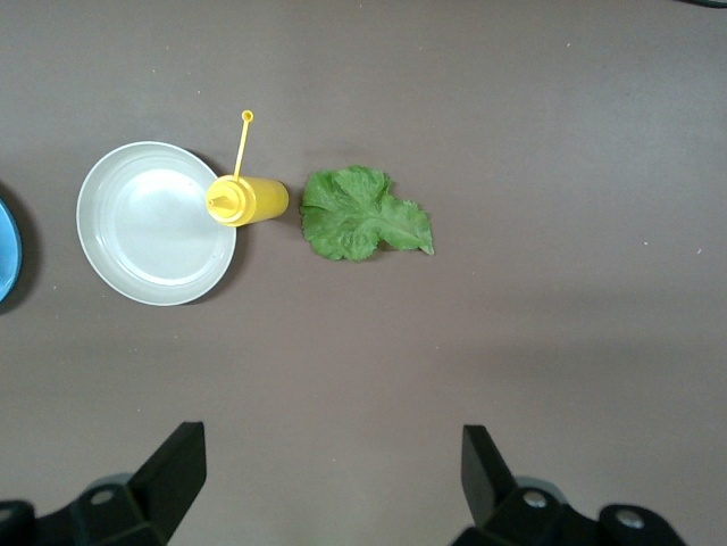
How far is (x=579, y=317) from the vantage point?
0.540 m

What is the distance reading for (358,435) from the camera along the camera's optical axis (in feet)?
1.927

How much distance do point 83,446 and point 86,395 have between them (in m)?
0.079

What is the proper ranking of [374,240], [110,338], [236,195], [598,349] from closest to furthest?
[236,195]
[374,240]
[598,349]
[110,338]

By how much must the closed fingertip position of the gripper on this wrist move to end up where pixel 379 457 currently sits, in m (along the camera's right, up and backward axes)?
(0.029, -0.187, -0.428)

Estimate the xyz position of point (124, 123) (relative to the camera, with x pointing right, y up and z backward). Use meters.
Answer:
(-0.294, 0.184, -0.529)

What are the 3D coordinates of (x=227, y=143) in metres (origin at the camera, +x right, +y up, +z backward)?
(-0.167, 0.157, -0.527)

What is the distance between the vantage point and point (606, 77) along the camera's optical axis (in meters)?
0.490

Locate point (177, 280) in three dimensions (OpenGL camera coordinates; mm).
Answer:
(-238, -7, -553)

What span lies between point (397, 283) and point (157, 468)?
43.9 cm

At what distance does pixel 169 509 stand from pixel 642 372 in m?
0.589

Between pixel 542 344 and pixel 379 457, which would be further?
pixel 379 457

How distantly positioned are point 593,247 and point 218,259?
454mm

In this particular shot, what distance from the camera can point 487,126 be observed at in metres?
0.507

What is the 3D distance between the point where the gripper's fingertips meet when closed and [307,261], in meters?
0.397

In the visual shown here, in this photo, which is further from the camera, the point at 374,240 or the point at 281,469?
the point at 281,469

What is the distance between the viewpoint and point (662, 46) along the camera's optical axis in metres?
0.482

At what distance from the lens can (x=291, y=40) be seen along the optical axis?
0.502 m

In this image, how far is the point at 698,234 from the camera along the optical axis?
20.25 inches

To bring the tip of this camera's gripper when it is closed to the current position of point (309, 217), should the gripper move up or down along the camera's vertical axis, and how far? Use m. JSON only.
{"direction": "up", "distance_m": 0.128}

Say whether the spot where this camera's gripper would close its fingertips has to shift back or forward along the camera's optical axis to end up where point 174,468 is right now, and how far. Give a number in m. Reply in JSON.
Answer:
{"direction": "back", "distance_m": 0.038}

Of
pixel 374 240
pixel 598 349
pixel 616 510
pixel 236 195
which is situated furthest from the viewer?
pixel 598 349

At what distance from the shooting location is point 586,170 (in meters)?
0.509

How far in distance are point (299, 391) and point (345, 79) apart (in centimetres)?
39.3

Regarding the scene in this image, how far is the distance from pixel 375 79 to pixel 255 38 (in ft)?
0.481

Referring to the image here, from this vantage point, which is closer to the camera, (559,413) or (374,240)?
(374,240)

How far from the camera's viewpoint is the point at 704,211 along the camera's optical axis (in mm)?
509
